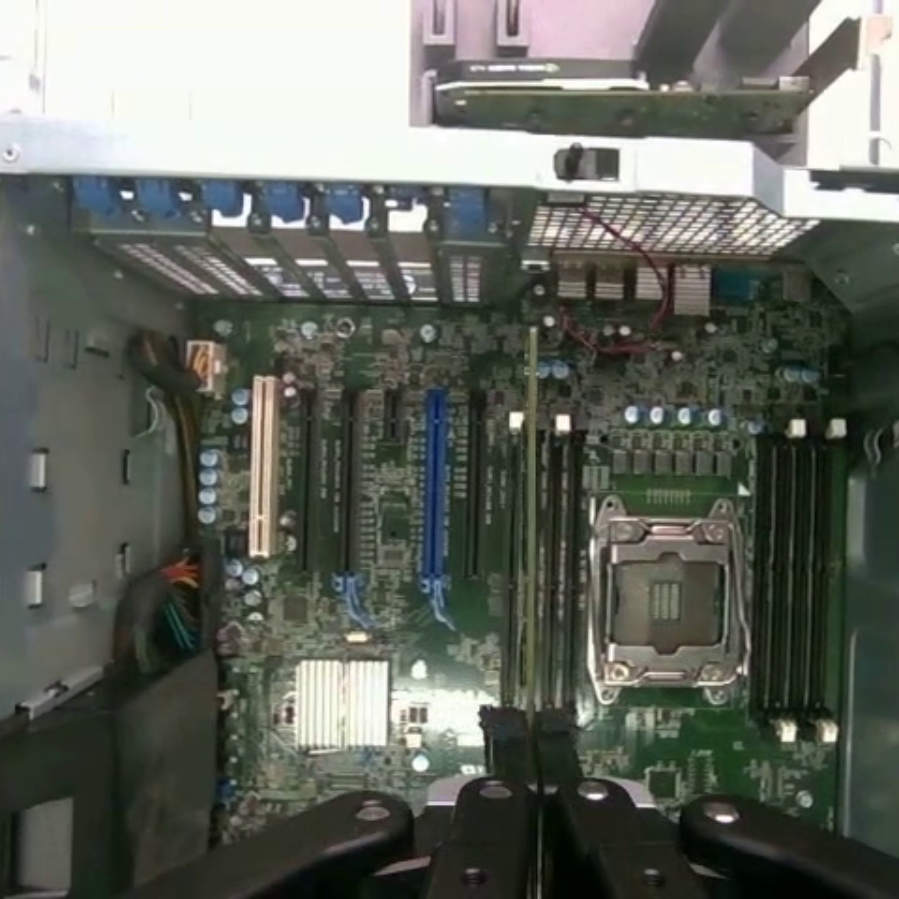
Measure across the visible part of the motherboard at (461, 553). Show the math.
Actual size: about 30.5 cm
Edges: (226, 558), (842, 545)
Size in the image = sqrt((842 - 226)^2 + (558 - 545)^2) = 616 px
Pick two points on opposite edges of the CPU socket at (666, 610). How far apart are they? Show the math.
Actual size: about 8.2 cm
Edges: (665, 520), (668, 687)
Size in the image = sqrt((668 - 665)^2 + (687 - 520)^2) = 167 px
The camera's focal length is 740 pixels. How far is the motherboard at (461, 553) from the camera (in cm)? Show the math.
Distance = focal length * actual size / size in the image = 740 * 30.5 / 616 = 36.6 cm
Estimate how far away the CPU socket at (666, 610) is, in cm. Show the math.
Distance = focal length * actual size / size in the image = 740 * 8.2 / 167 = 36.3 cm
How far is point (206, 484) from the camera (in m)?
0.352
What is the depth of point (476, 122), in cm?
32.8
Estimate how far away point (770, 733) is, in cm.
36.2
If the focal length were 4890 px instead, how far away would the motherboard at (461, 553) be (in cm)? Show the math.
Distance = focal length * actual size / size in the image = 4890 * 30.5 / 616 = 242.1 cm
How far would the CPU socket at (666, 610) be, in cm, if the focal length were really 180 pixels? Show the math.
Distance = focal length * actual size / size in the image = 180 * 8.2 / 167 = 8.8 cm
